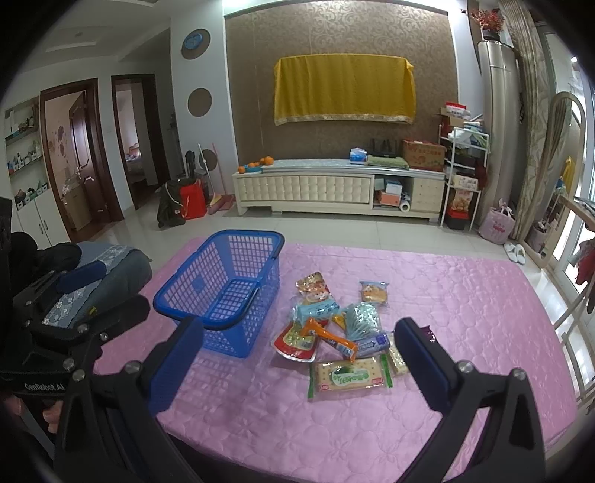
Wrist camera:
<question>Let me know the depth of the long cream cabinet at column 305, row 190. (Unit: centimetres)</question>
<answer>The camera is 169.8 centimetres from the long cream cabinet at column 305, row 190.</answer>
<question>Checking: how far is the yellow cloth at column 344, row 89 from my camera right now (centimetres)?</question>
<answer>It's roughly 141.5 centimetres from the lens.</answer>
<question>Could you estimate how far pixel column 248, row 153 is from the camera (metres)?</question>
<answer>Close to 1.970 metres.</answer>
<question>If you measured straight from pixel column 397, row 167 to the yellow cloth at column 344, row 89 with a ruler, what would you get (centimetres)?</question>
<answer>About 74.9 centimetres, straight-line.</answer>
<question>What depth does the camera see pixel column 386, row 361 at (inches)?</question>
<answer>12.8 inches or so.</answer>
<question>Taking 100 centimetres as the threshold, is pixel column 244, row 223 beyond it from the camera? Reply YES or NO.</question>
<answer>YES</answer>
